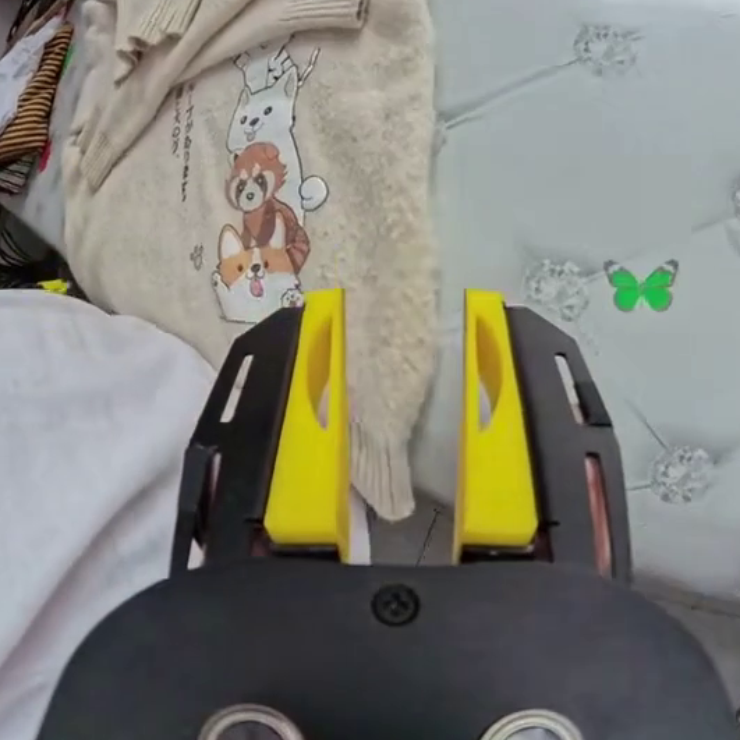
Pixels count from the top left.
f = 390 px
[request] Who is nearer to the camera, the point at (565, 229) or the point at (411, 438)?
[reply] point at (565, 229)
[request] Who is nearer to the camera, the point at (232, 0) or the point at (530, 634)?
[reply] point at (530, 634)
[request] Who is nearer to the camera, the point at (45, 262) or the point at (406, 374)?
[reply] point at (406, 374)
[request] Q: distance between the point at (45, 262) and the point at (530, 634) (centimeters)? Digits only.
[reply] 195.1
